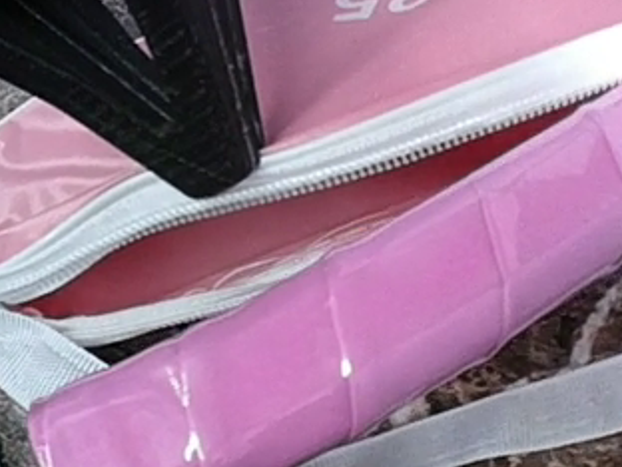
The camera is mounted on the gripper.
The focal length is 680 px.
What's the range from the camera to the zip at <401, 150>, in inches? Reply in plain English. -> About 5.0 in from the camera.
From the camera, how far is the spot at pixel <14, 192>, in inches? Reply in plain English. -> 6.0 in from the camera.
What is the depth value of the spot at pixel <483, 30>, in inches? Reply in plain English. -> I'd say 5.5 in.
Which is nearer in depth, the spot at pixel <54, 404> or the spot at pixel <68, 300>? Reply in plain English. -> The spot at pixel <54, 404> is closer.
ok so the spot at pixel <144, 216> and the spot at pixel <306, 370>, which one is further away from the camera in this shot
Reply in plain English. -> The spot at pixel <144, 216> is deeper.
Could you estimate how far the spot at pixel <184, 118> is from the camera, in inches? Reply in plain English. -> The spot at pixel <184, 118> sits about 4.6 in away.
